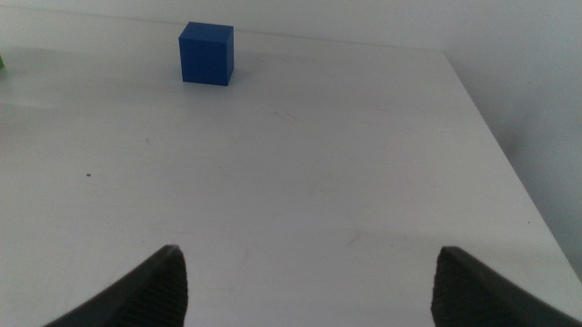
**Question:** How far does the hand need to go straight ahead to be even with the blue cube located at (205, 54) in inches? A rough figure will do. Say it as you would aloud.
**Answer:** fourteen inches

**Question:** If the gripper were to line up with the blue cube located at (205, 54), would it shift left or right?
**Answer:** left

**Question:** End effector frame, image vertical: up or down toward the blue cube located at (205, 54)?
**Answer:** up

